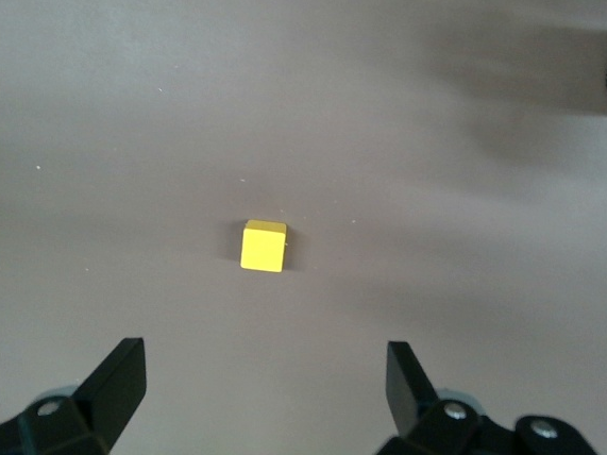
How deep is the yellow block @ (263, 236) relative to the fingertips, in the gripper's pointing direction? ~32.2 centimetres
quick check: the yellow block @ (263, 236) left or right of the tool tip left
